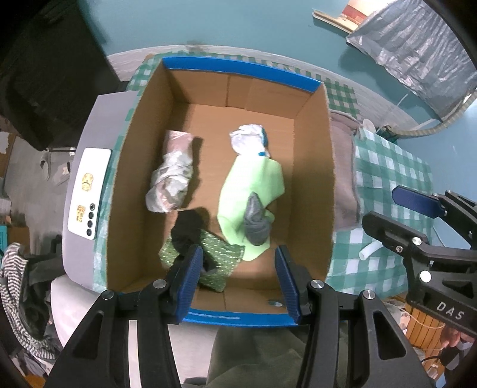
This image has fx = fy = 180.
Cutting a strip off one side of this photo to lose the white phone but keep the grey sock at column 254, row 221, which side should I cut, right or left? Answer in JSON.
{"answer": "left"}
To close the gap between the black sock at column 186, row 227 and the white phone by moving only the white phone, which way should the arm slide it in the image, right or left? Answer in JSON.
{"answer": "right"}
Suppose the image is cut in two down the middle and only the left piece is saved. Is the part of the cardboard box at column 313, row 167 in the saved piece? Answer in JSON.
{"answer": "no"}
